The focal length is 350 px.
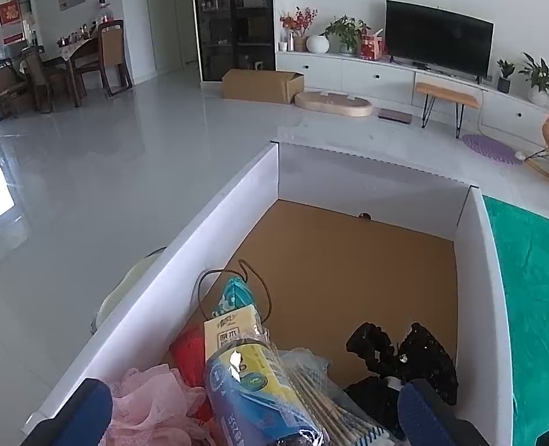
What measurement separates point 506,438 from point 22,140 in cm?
375.9

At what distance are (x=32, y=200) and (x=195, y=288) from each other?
2.02m

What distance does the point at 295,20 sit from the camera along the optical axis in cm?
265.3

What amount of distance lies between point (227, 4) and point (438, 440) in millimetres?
3371

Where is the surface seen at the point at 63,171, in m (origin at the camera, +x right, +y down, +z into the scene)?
(-1.397, -0.402, 2.072)

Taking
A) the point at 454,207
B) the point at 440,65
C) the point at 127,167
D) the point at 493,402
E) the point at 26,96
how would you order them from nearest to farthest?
1. the point at 493,402
2. the point at 454,207
3. the point at 127,167
4. the point at 440,65
5. the point at 26,96

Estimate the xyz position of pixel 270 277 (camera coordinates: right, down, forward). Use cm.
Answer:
(-0.4, 6.3, 40.3)

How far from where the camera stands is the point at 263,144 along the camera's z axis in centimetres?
213.2

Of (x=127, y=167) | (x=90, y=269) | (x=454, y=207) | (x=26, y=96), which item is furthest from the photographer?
(x=26, y=96)

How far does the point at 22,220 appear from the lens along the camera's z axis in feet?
5.40

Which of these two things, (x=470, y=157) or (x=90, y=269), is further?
(x=470, y=157)

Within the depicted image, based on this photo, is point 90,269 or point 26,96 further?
point 26,96

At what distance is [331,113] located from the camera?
8.329ft

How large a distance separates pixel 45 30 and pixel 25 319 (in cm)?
447.6

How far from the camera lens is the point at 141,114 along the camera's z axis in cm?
279.2

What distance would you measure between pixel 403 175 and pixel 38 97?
4279 millimetres

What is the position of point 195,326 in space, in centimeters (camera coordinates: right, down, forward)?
(-7.9, 10.3, 33.9)

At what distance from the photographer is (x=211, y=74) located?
3173mm

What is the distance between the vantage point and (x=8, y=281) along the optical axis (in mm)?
1277

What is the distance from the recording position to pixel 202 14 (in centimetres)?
284.5

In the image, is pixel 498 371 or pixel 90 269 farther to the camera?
pixel 90 269

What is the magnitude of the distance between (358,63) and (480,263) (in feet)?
8.56

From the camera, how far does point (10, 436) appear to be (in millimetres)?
730
